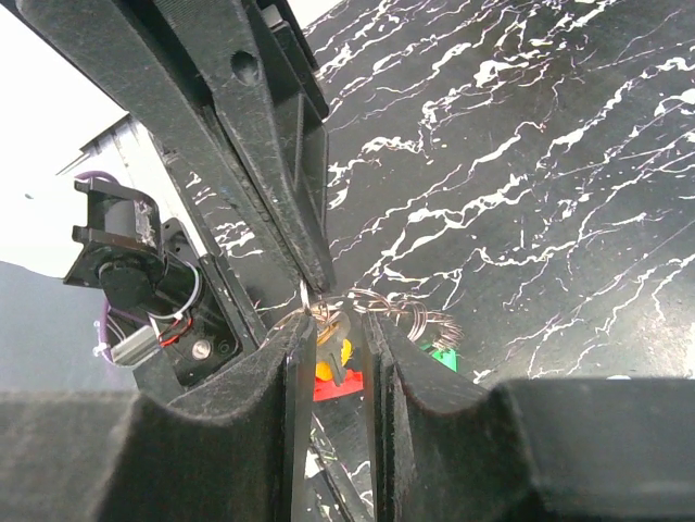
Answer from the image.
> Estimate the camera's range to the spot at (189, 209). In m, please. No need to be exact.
0.51m
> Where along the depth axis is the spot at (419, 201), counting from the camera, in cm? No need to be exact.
42cm
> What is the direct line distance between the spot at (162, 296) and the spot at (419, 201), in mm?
262mm
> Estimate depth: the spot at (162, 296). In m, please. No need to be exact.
0.40m
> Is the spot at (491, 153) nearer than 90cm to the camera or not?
yes
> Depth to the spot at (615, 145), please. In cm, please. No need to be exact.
39cm
